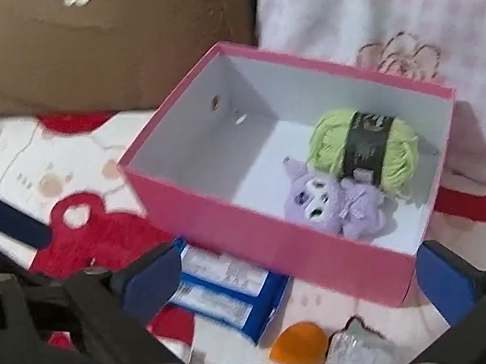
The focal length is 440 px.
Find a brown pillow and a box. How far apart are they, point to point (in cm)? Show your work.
Brown pillow: pixel (94, 8), depth ≈ 53.6 cm
Box: pixel (241, 219), depth ≈ 36.3 cm
Offset in the image plane ≈ 34.5 cm
Depth offset = 53.6 - 36.3 = 17.3 cm
Straight-line distance = √(offset in the image plane² + depth offset²) = √(34.5² + 17.3²) = 38.6 cm
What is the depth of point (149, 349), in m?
0.062
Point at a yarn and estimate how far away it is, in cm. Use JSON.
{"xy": [329, 143], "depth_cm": 45.6}
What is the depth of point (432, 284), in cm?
12.0
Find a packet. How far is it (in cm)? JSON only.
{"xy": [229, 295], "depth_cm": 39.8}
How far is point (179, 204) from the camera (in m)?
0.390
